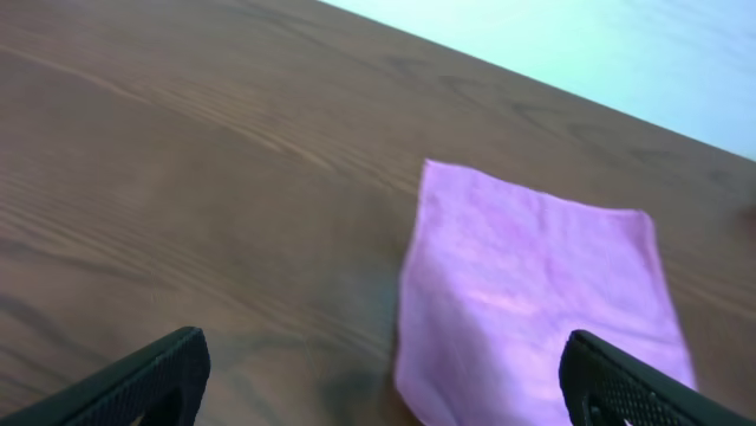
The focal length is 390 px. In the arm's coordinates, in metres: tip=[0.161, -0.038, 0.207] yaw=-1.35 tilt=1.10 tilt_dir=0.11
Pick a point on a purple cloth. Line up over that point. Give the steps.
Purple cloth: at (532, 265)
Going straight down, the gripper lands: below the picture
Error right in the picture: about 0.214 m
Error up in the picture: about 0.166 m
Picture right, in the arm's axes = (cos(yaw), sin(yaw)) = (cos(-1.35), sin(-1.35)) = (0.219, -0.976)
Picture up, in the arm's axes = (-sin(yaw), cos(yaw)) = (0.976, 0.219)
Move = error right * picture right + error up * picture up = 0.214 * (0.219, -0.976) + 0.166 * (0.976, 0.219) = (0.209, -0.173) m
Target = tip + move = (0.161, -0.038) + (0.209, -0.173) = (0.370, -0.211) m
Distance to move = sqrt(0.209^2 + (-0.173)^2) = 0.271 m
Lined up to begin with (within 0.02 m)? 0.271 >= 0.02, so no
